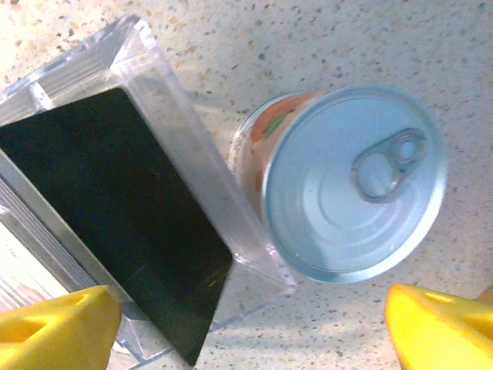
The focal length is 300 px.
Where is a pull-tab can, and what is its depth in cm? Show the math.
Location: (313, 156)
Edges: (263, 221), (435, 124)
Span in the image = sqrt((435 - 263)**2 + (221 - 124)**2) = 197 px
Real span ~ 7.3 cm
Distance = focal length * real span / span in the image = 300 * 7.3 / 197 = 11.1 cm
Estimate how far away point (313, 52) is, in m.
0.15
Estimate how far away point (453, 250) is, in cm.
21.7
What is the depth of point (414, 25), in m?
0.16
